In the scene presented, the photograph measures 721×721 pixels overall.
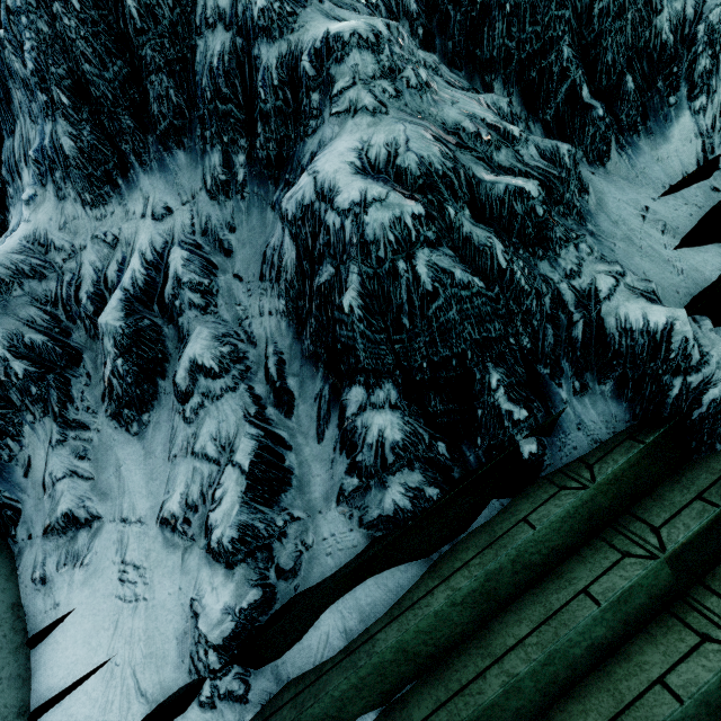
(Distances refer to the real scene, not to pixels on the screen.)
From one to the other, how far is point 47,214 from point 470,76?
72.4 inches

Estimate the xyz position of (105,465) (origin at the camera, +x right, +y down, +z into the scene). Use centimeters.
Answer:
(-94, 39, 133)

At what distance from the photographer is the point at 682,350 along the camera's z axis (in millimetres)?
1056

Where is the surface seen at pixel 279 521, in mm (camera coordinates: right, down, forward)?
(-253, 504, 1132)

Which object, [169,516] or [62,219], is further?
[62,219]

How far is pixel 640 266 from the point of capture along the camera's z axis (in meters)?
1.31

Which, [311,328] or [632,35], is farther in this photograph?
[632,35]

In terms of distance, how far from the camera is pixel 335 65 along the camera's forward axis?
3.68ft

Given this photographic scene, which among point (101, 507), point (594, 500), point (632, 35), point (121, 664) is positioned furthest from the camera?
point (632, 35)

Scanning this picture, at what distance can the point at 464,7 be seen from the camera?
139cm

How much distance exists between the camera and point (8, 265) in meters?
1.42

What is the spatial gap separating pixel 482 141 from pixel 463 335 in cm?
62

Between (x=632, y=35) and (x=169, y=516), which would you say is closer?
(x=169, y=516)

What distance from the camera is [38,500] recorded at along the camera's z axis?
136 cm

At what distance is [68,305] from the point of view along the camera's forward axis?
143 cm

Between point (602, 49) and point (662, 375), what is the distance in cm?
131

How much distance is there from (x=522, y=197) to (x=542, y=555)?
3.47 ft

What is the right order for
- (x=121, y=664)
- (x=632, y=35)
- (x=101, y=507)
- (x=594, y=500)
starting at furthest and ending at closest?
(x=632, y=35)
(x=101, y=507)
(x=121, y=664)
(x=594, y=500)

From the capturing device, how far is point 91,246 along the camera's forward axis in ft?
4.81

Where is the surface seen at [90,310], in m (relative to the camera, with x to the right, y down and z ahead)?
(-1.05, -0.20, 1.40)

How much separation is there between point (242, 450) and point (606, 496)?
112cm

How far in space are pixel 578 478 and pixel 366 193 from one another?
103cm

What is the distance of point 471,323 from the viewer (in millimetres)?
1043
